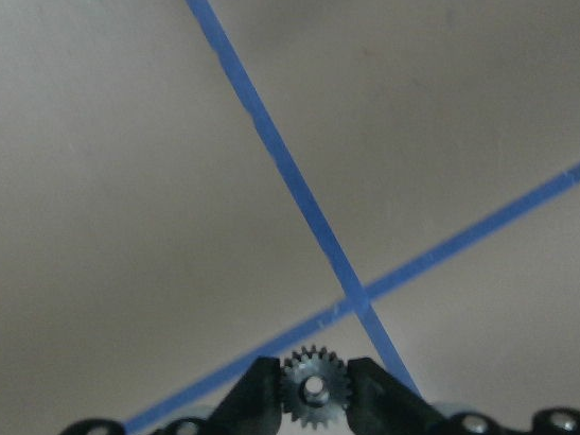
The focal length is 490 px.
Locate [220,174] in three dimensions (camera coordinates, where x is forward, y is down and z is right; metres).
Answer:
(0.268, -0.023, -0.038)

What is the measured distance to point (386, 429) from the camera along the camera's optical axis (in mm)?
116

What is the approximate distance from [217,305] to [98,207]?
0.280 ft

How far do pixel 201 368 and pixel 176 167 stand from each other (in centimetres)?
11.6

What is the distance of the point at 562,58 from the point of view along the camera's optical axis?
0.270m

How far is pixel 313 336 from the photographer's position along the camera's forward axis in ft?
0.937

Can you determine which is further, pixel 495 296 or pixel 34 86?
pixel 495 296

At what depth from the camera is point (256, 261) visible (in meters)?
0.277

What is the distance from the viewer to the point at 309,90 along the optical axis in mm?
264

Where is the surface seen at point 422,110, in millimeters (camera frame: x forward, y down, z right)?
(269, -58, 72)

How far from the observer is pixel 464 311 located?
0.289m

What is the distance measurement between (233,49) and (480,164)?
0.490ft

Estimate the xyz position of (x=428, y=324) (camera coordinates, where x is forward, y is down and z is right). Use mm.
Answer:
(288, 61, 80)

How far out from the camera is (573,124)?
0.276m

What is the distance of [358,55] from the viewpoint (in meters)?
0.263

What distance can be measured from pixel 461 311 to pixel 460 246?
0.038 metres

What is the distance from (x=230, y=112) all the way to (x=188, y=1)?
61mm

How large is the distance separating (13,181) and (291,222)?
0.152 metres

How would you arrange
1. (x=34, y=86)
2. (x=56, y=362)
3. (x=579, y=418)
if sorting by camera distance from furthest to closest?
(x=56, y=362) → (x=34, y=86) → (x=579, y=418)

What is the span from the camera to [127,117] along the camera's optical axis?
26.0cm

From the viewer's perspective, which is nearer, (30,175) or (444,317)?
(30,175)

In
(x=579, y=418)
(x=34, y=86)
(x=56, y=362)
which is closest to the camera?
(x=579, y=418)

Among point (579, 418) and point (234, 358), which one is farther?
point (234, 358)
